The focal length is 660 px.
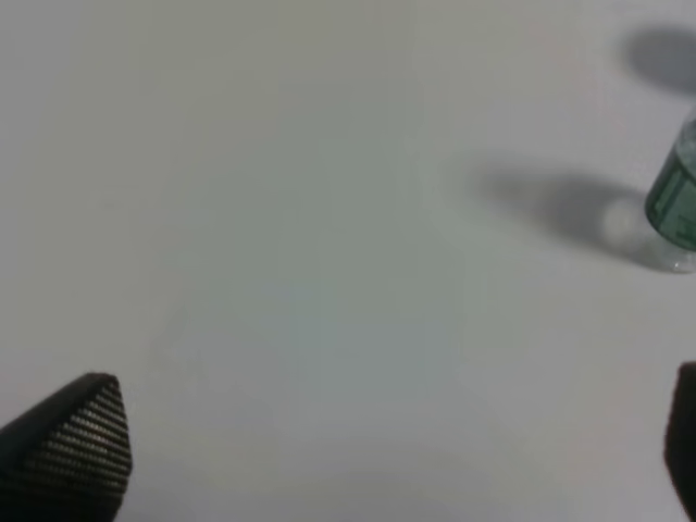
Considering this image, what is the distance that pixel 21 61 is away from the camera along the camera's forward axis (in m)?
0.431

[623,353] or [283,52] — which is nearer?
[623,353]

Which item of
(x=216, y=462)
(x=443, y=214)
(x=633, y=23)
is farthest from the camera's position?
(x=633, y=23)

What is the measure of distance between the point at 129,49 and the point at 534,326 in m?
0.318

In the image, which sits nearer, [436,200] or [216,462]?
[216,462]

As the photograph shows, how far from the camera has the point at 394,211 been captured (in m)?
0.349

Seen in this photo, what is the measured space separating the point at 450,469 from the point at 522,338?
72 mm

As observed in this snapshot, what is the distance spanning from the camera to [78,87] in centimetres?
41.4

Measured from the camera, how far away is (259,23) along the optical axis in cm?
46.3

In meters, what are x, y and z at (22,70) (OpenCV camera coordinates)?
(-0.212, -0.124, 0.425)

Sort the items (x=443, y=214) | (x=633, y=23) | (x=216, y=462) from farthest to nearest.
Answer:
(x=633, y=23) → (x=443, y=214) → (x=216, y=462)

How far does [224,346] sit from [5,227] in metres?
0.138

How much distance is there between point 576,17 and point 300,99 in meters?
0.212

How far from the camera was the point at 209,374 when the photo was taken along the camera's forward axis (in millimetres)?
286

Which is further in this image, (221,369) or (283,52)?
(283,52)

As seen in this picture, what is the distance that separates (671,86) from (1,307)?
0.402 metres

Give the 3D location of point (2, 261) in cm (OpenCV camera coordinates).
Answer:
(-17.1, -0.2, 32.5)

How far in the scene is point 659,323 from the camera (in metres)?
0.305

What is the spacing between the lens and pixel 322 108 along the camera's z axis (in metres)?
0.404

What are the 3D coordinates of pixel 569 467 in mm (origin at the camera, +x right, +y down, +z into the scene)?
(85, 80, 262)

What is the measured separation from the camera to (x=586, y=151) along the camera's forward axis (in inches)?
14.95

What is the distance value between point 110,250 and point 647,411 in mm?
258

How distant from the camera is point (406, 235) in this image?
338 millimetres
